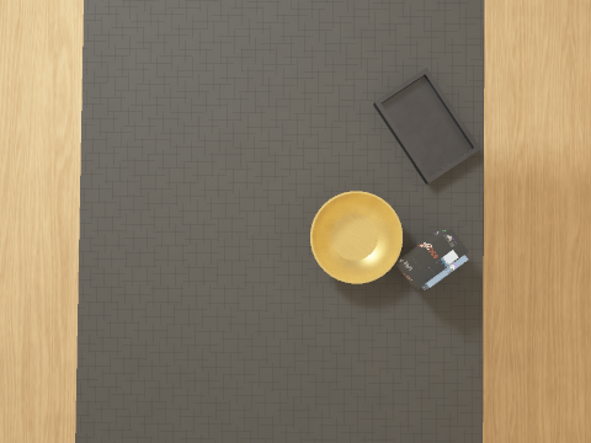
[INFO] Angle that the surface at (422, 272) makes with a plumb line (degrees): 90
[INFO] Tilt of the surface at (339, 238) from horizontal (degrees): 1
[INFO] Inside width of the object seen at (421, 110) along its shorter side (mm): 80
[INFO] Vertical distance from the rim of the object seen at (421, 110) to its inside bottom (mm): 10
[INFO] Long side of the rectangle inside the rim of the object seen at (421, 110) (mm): 132
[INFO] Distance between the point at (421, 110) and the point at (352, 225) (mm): 204
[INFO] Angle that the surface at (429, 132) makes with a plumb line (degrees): 90
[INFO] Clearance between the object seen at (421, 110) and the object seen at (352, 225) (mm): 72
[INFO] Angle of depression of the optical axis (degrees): 87
